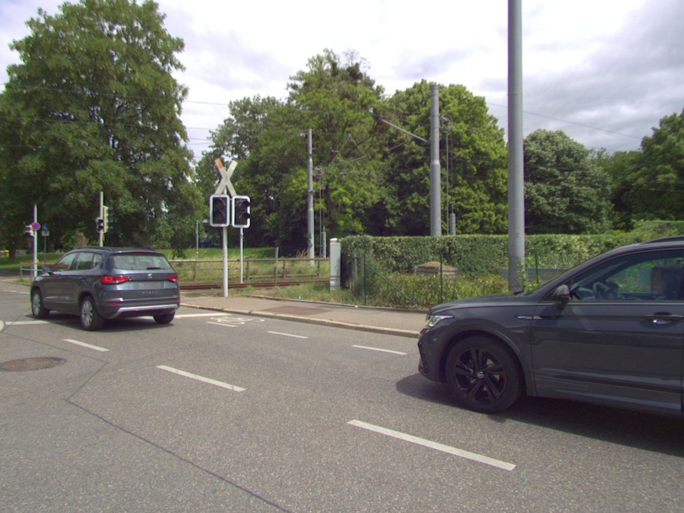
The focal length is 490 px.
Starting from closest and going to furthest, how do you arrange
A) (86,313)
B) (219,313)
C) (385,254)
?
(86,313) → (219,313) → (385,254)

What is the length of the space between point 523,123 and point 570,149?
184ft

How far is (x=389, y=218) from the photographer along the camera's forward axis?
43433 mm

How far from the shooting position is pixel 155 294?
875cm

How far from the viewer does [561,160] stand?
59776 millimetres

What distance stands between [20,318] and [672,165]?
71.1 metres

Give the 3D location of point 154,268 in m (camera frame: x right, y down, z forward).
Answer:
(-3.44, 0.22, 8.78)

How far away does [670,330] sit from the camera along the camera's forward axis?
3.84 m

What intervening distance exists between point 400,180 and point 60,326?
36409mm

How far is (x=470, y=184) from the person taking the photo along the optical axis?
42.0 metres

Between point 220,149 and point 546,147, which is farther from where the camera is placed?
point 220,149

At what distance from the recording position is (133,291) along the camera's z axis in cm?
855

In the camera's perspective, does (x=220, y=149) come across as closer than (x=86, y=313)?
No

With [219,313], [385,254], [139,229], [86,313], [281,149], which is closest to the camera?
[86,313]

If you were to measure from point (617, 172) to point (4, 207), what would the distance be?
245ft

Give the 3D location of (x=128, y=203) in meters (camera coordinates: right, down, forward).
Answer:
(-12.53, -2.98, 27.82)

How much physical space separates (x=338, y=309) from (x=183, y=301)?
413 cm

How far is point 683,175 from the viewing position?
6439cm

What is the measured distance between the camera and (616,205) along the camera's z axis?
69.2 m

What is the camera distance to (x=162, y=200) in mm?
30684

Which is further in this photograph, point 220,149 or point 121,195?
point 220,149

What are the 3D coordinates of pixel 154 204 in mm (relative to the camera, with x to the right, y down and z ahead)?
(-11514, -3088, 29266)

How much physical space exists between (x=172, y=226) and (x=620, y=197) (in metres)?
61.4
